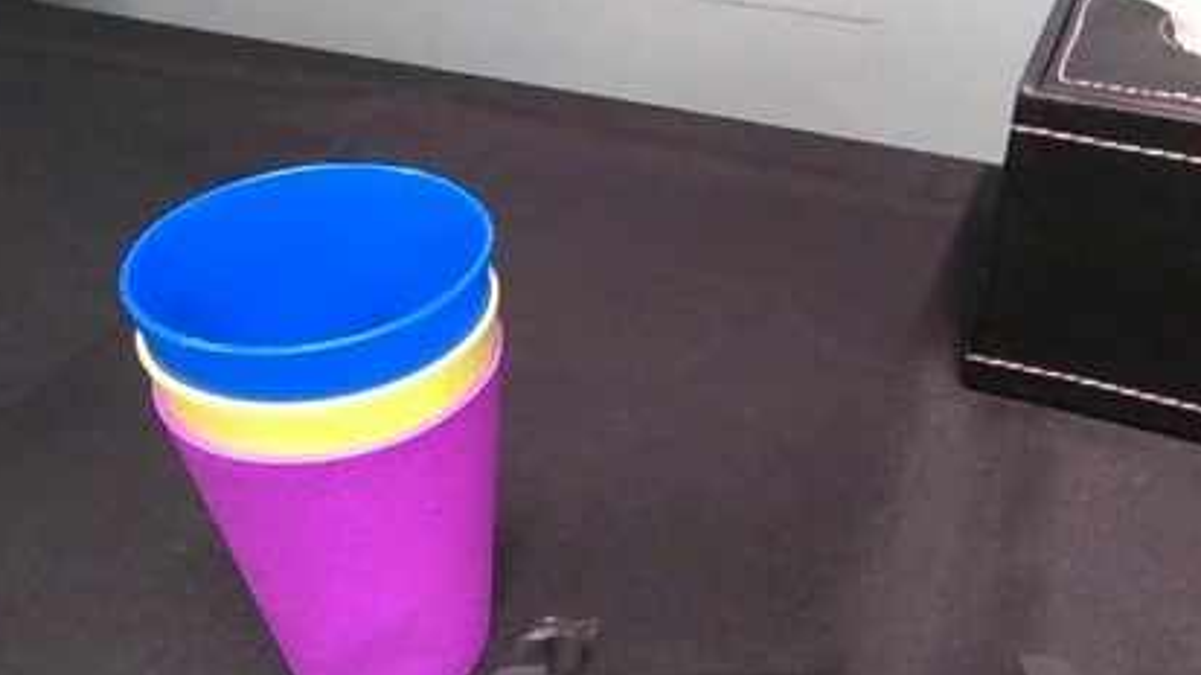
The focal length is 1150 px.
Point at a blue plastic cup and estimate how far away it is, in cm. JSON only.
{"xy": [321, 277], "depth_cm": 22.8}
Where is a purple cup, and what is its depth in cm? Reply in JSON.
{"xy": [359, 548], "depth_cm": 20.6}
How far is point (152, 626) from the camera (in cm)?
26.4
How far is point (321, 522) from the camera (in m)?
0.199
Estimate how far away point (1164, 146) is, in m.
0.282
